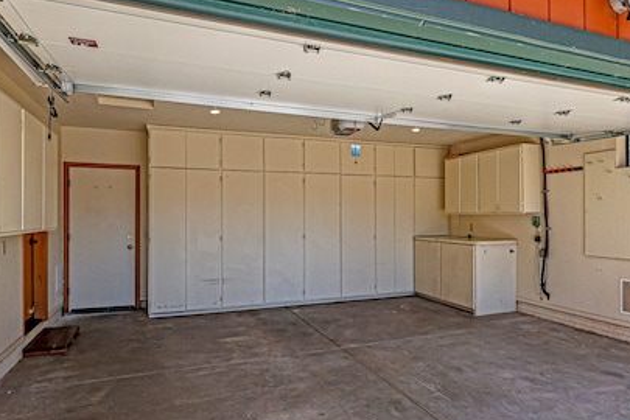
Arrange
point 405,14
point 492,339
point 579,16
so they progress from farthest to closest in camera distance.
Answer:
point 492,339
point 579,16
point 405,14

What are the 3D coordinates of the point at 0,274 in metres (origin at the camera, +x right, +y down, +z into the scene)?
(-2.66, 0.56, 4.22)

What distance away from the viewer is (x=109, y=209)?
6.84 metres

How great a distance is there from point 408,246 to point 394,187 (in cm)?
103

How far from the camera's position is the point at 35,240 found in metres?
5.38

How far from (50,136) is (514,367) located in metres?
5.26

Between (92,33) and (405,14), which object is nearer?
(405,14)

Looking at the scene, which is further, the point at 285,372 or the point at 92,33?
the point at 285,372

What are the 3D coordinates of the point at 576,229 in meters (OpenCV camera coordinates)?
(3.27, 0.24, 5.33)

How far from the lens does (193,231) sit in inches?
260

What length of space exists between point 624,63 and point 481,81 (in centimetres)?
130

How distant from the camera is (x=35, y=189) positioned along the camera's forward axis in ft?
14.7

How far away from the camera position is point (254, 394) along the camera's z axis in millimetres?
3574

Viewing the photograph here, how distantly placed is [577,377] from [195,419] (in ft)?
10.1

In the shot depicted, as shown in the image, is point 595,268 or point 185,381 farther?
point 595,268

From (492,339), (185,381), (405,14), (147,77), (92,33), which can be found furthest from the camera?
(492,339)

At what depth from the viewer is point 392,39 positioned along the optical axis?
1.58 meters

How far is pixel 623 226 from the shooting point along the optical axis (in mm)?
4724

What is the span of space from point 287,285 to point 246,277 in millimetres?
622

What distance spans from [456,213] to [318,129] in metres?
2.83

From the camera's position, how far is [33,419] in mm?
3270

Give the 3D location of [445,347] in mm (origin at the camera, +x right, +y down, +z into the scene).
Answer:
(1385, 1449, 4611)

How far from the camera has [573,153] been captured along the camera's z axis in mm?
5363
